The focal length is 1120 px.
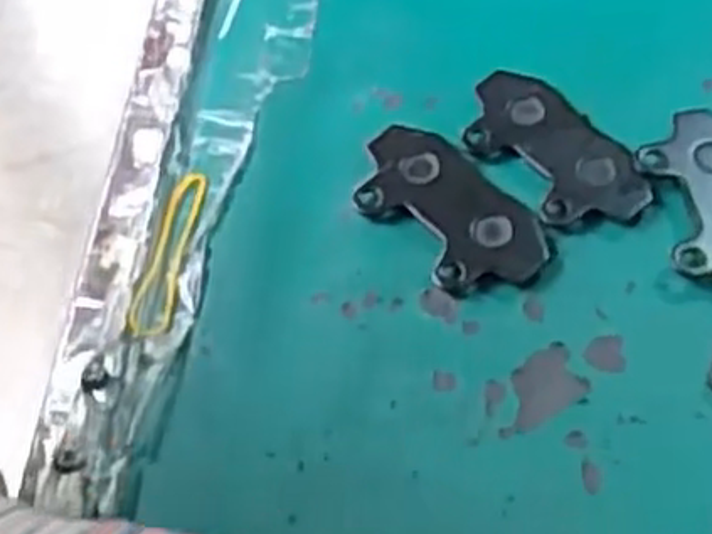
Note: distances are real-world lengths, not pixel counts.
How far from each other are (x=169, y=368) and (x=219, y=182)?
0.230ft

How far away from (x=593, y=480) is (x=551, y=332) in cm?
4.9

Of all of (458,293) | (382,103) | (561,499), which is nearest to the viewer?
(561,499)

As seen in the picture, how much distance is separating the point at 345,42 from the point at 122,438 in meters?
0.17

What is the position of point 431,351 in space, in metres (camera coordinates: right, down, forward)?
(0.024, 0.026, 0.353)

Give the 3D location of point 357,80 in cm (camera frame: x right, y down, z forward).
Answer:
(0.1, -6.8, 41.0)

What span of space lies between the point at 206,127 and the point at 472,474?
0.16 metres

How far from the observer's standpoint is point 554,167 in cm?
37.9

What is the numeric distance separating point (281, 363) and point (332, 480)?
4.2 cm

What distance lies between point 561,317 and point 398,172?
0.243 feet

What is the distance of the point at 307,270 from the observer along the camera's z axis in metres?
0.37

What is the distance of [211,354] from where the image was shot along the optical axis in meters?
0.35

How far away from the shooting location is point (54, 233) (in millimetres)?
1298

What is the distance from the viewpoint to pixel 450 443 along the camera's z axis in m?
0.34

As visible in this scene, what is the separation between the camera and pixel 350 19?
1.408ft

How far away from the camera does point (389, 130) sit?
390mm

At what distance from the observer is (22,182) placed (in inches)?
52.82

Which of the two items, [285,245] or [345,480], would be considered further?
[285,245]

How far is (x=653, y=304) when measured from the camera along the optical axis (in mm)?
358

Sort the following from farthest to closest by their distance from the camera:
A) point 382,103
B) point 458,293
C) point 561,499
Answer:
point 382,103, point 458,293, point 561,499

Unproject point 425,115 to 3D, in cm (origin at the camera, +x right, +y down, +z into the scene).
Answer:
(2.5, -5.4, 39.7)

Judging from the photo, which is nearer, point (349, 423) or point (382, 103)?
point (349, 423)

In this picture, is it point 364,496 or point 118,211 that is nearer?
point 364,496
